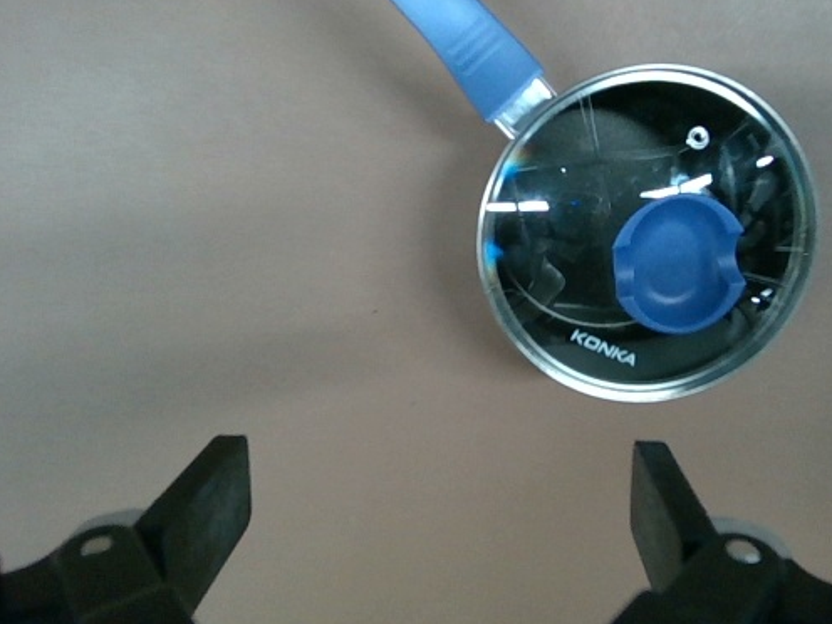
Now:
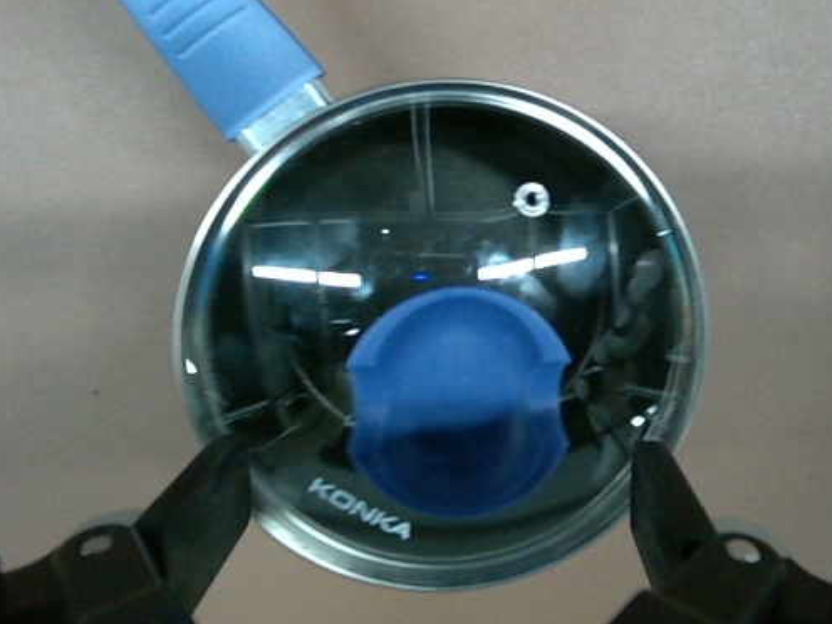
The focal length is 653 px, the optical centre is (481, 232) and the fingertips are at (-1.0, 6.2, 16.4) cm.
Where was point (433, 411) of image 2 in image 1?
[661, 271]
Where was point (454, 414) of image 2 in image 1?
[674, 271]
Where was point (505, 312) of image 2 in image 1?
[701, 205]
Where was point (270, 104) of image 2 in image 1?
[515, 96]
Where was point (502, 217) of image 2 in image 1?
[679, 151]
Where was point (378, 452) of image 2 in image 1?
[633, 297]
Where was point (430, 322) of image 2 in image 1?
[656, 217]
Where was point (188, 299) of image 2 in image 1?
[483, 227]
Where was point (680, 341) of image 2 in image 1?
[797, 227]
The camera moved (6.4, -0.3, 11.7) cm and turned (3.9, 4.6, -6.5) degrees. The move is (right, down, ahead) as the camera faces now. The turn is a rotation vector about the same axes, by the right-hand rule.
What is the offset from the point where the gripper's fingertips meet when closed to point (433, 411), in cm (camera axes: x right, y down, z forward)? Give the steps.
In image 1: (661, 271)
Lens distortion: small
Corrected for the turn = (661, 271) rotated by (-3.9, -4.6, 6.5) degrees = (599, 332)
Disparity in x = 599 - 433 = 166 px
Pixels from centre = 599 - 481 = 118 px
Depth = (focal length * move right - pixels from centre * move ahead) / disparity = (653 * 6.4 - 118 * 11.7) / 166 = (4179.2 - 1380.6) / 166 = 2798.6 / 166 = 16.9 cm
Right of the camera = (x - centre x) * depth / focal length = (433 - 481) * 16.9 / 653 = -1.2 cm
Down from the camera = (y - centre y) * depth / focal length = (411 - 232) * 16.9 / 653 = 4.6 cm
From the fingertips = (right, down, depth) - fingertips = (-1.2, 4.6, 16.9) - (-1.0, 6.2, 16.4) = (-0.2, -1.6, 0.5) cm
Would closing now pinch that exact spot? maybe
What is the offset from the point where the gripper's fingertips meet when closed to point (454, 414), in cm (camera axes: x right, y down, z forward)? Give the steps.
In image 1: (674, 271)
Lens distortion: small
Corrected for the turn = (674, 271) rotated by (-3.9, -4.6, 6.5) degrees = (611, 333)
Disparity in x = 611 - 454 = 157 px
Pixels from centre = 611 - 481 = 130 px
Depth = (focal length * move right - pixels from centre * move ahead) / disparity = (653 * 6.4 - 130 * 11.7) / 157 = (4179.2 - 1521) / 157 = 2658.2 / 157 = 16.9 cm
Right of the camera = (x - centre x) * depth / focal length = (454 - 481) * 16.9 / 653 = -0.7 cm
Down from the camera = (y - centre y) * depth / focal length = (414 - 232) * 16.9 / 653 = 4.7 cm
From the fingertips = (right, down, depth) - fingertips = (-0.7, 4.7, 16.9) - (-1.0, 6.2, 16.4) = (0.3, -1.5, 0.5) cm
Would closing now pinch that exact spot? maybe
